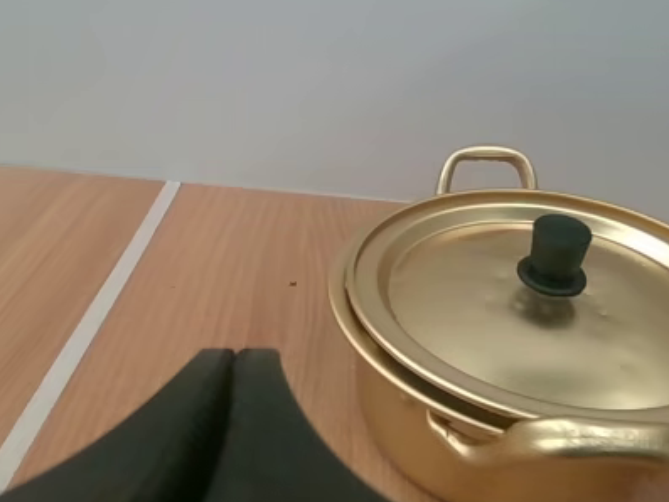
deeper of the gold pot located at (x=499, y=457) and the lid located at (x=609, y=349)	the lid
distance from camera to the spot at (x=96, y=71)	45.4cm
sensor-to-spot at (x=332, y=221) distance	46.8cm
